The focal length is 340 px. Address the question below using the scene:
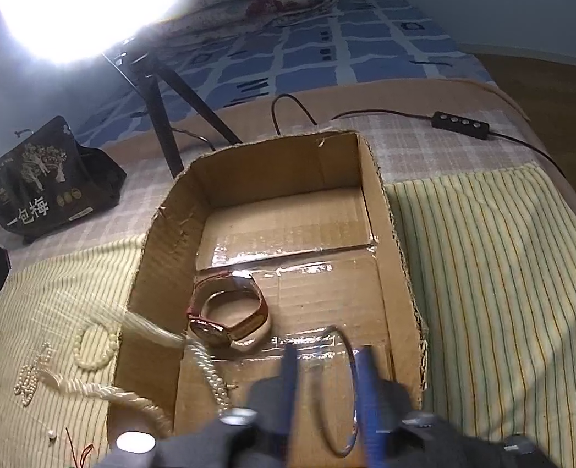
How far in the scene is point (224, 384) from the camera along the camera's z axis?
21.5cm

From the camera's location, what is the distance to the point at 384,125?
0.384 m

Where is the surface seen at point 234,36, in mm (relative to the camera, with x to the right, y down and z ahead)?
(-185, -636, 949)

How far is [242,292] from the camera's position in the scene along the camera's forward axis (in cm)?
26.5

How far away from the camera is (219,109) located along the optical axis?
22.38 inches

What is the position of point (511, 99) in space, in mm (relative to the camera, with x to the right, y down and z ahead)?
(326, -212, 399)

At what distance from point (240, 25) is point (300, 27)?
0.663 feet

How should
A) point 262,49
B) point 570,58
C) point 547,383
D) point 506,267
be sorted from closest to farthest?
point 547,383 < point 506,267 < point 262,49 < point 570,58

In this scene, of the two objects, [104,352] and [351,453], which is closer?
[351,453]

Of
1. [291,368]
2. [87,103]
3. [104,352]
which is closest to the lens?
[291,368]

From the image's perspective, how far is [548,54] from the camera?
1.185 m

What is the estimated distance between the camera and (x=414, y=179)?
31.1 cm

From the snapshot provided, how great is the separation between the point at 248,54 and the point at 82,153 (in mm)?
556

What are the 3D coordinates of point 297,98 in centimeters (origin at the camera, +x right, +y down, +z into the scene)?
(1.1, -20.5, 48.2)

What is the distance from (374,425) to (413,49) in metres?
0.733

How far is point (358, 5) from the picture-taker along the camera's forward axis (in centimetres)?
99.2

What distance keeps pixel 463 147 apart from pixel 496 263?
0.164 metres

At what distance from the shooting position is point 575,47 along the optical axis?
1.090 m

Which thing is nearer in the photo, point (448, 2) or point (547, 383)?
point (547, 383)

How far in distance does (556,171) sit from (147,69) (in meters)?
0.467

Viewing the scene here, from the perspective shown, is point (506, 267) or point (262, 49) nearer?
point (506, 267)

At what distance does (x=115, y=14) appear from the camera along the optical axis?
10.07 inches

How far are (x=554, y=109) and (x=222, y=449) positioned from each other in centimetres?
141.0
